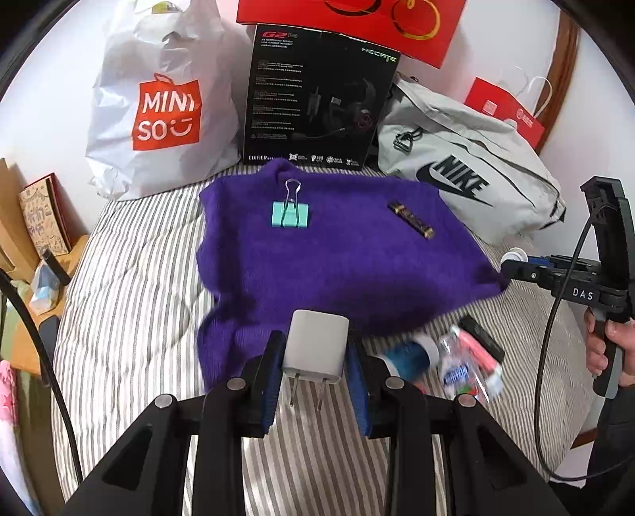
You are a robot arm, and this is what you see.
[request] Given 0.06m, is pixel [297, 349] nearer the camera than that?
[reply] No.
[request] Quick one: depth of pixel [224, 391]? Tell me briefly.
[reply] The picture puts pixel [224, 391] at a depth of 0.069m.
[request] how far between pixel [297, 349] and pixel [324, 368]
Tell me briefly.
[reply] A string stretched from pixel [297, 349] to pixel [324, 368] would measure 0.014m.
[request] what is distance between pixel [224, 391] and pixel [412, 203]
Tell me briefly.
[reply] The distance separating pixel [224, 391] and pixel [412, 203] is roughly 0.373m.
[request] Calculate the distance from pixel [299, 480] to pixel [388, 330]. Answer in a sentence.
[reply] The vector from pixel [299, 480] to pixel [388, 330] has a length of 0.155m.
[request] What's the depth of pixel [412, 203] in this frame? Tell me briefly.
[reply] The camera's distance to pixel [412, 203] comes out to 0.354m.
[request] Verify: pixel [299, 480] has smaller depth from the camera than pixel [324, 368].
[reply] No.
